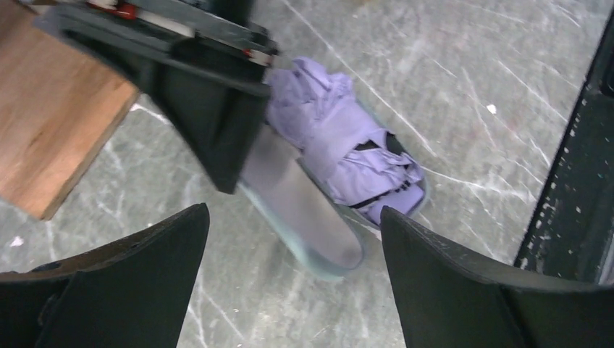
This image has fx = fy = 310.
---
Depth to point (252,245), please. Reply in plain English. Approximately 30cm.
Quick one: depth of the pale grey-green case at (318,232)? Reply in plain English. It's roughly 30cm from the lens.
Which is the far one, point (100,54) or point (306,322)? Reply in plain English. point (306,322)
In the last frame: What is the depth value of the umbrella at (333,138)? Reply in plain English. It's 27cm away.
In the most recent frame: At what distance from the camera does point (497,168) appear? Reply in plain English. Estimated at 31cm.
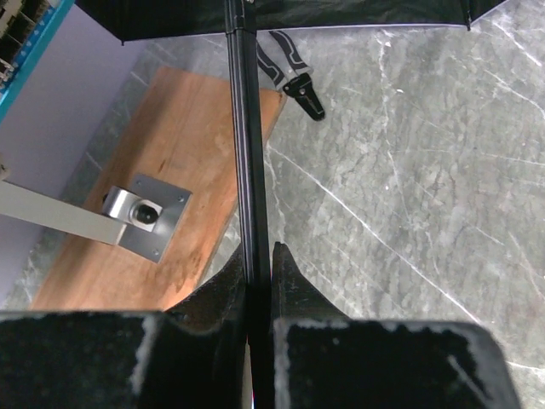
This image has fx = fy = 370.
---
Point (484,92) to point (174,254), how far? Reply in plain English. Straight line: 42cm.
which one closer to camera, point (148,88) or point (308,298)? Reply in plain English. Point (308,298), by the look of it.
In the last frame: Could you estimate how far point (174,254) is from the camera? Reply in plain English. Looks like 47cm.
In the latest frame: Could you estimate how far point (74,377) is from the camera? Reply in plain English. The camera is 3cm from point (74,377).
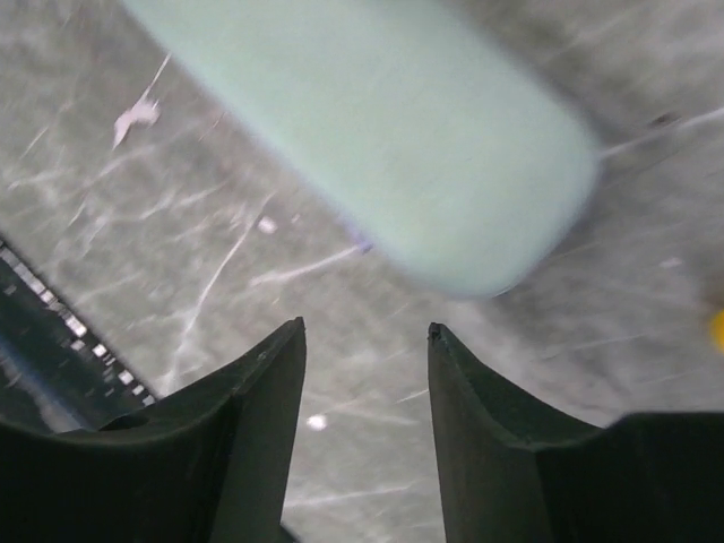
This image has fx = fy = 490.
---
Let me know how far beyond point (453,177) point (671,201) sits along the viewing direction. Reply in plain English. It's 3cm deeper.
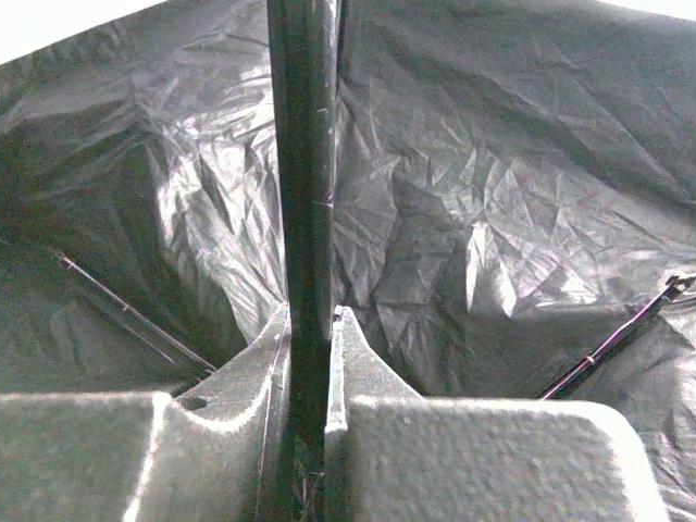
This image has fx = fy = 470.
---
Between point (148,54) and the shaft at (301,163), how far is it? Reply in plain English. Around 40cm, point to point.
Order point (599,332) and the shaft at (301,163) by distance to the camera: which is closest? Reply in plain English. Should be the shaft at (301,163).
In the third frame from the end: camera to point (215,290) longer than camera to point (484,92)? no
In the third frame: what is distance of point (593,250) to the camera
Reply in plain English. Roughly 19cm from the viewpoint.
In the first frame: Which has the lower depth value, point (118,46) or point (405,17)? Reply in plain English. Point (118,46) is closer.
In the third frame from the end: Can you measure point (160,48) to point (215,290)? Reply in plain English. It comes to 60cm.
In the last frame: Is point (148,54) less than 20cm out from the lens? no
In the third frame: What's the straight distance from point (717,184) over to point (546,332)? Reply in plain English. Looks like 8cm.
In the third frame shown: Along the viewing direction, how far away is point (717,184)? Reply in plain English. About 17cm from the camera.
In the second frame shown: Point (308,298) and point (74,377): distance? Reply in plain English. That's roughly 6cm.
